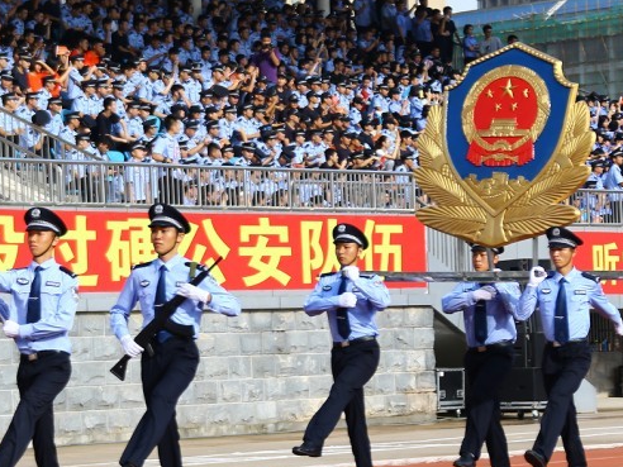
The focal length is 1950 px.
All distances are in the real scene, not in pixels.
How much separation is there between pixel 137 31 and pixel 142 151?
25.6ft

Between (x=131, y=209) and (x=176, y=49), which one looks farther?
(x=176, y=49)

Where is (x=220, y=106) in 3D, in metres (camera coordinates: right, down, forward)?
(-1.31, -1.84, 28.32)

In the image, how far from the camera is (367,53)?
36298 mm

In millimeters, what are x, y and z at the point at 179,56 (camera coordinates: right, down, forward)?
(-2100, -2815, 31002)

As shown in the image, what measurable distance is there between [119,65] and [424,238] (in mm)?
6435

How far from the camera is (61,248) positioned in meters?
22.0

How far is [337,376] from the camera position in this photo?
14.4 metres

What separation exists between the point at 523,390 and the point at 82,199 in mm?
6906

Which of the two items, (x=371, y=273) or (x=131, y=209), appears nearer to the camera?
(x=371, y=273)

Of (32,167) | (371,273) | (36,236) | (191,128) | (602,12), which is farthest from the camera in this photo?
(602,12)

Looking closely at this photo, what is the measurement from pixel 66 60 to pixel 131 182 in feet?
16.7

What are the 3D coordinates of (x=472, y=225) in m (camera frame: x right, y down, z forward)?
(1.51, -0.07, 18.38)

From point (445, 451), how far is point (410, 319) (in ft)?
19.9

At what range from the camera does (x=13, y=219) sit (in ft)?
71.3

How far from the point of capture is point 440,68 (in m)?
36.9

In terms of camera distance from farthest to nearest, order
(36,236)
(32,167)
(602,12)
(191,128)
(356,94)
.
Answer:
(602,12), (356,94), (191,128), (32,167), (36,236)

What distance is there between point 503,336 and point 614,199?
46.3 ft

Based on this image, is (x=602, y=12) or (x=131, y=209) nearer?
(x=131, y=209)

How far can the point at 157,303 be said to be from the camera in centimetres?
1224

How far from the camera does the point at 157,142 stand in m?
25.1

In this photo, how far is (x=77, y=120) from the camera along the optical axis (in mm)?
24805

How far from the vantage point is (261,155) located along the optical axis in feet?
88.2
